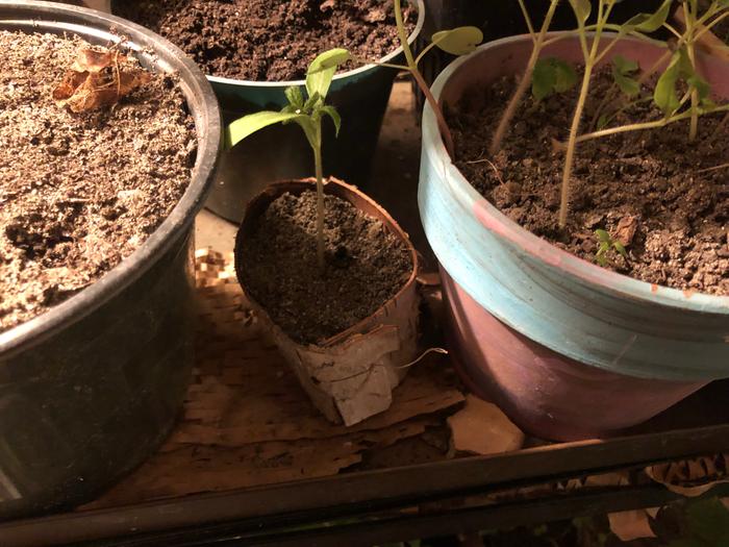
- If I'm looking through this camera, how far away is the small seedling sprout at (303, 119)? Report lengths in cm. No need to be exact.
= 33
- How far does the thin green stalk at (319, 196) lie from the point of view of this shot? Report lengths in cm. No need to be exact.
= 37
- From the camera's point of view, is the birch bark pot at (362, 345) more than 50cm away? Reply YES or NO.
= NO
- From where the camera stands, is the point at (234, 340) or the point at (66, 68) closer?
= point at (66, 68)
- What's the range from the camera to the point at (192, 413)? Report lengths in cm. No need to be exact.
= 39
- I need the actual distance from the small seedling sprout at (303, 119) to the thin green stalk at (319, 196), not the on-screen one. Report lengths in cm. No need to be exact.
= 5
